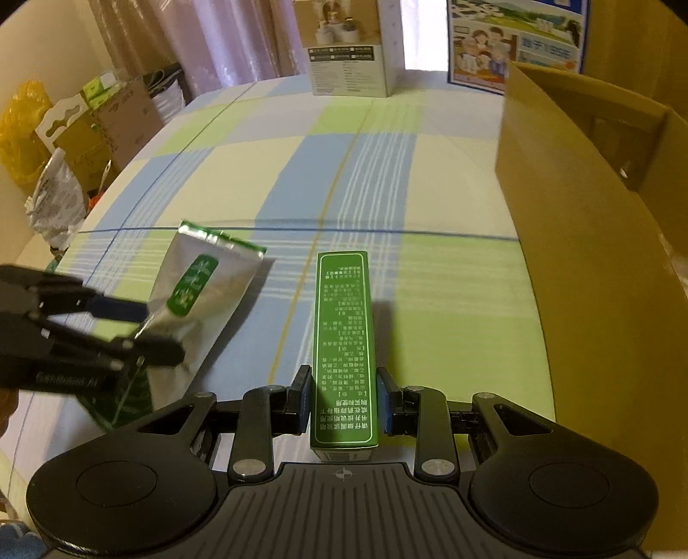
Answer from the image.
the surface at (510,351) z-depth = 19.9 cm
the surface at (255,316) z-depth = 24.6 cm
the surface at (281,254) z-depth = 27.9 cm
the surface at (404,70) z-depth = 47.3 cm
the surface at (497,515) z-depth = 4.1 cm
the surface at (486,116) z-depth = 37.1 cm
